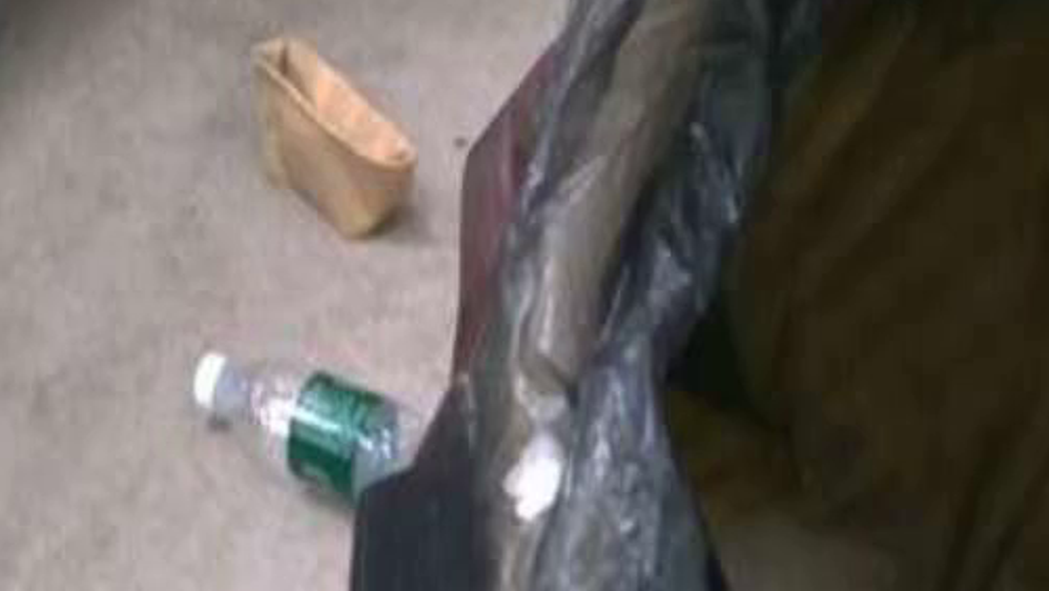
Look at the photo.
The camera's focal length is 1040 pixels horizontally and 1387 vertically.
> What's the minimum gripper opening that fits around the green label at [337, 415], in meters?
0.051 m
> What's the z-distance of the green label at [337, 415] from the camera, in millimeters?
675 mm
